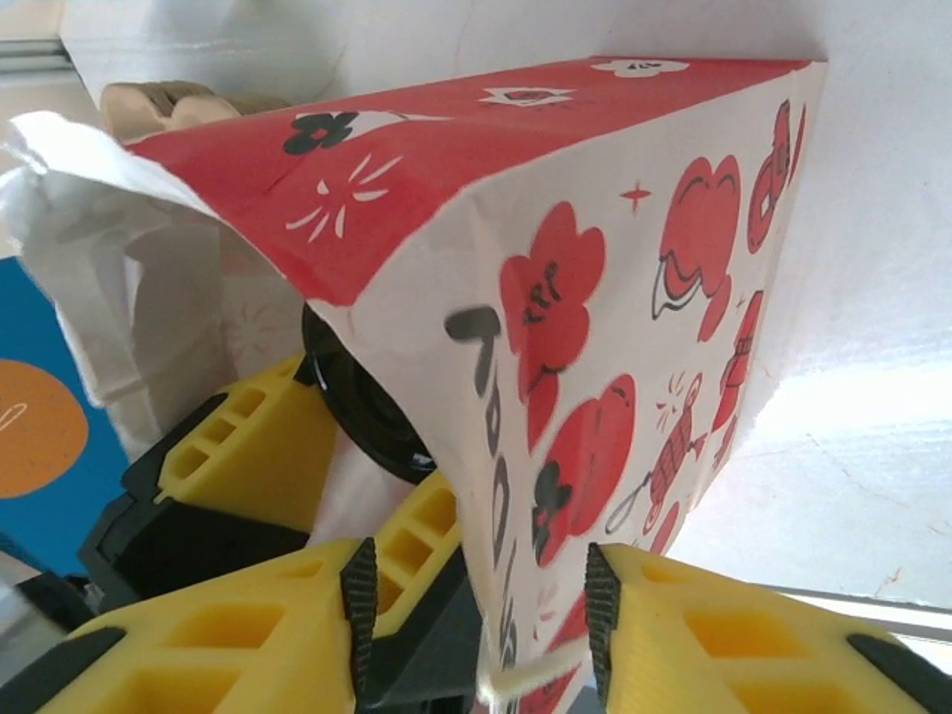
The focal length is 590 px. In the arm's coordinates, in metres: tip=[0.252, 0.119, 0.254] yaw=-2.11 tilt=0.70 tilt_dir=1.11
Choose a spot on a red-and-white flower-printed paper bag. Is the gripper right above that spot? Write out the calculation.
Red-and-white flower-printed paper bag: at (540, 246)
Where the gripper would land: (833, 225)
Gap right in the image ≈ -0.013 m
Gap up in the image ≈ 0.042 m (measured in the arm's xy plane; from this camera angle, the point appears below the landing spot)
Image right, in the arm's axes = (cos(yaw), sin(yaw)) = (cos(-2.11), sin(-2.11)) = (-0.513, -0.858)
Image up, in the arm's axes = (-sin(yaw), cos(yaw)) = (0.858, -0.513)
Move = gap right × image right + gap up × image up = -0.013 × (-0.513, -0.858) + 0.042 × (0.858, -0.513) = (0.043, -0.010) m
Goal = tip + move = (0.252, 0.119) + (0.043, -0.010) = (0.295, 0.109) m
Distance to move = √(0.043² + (-0.010)²) = 0.044 m
Lined up (within 0.02 m)? 0.044 ≥ 0.02, so no
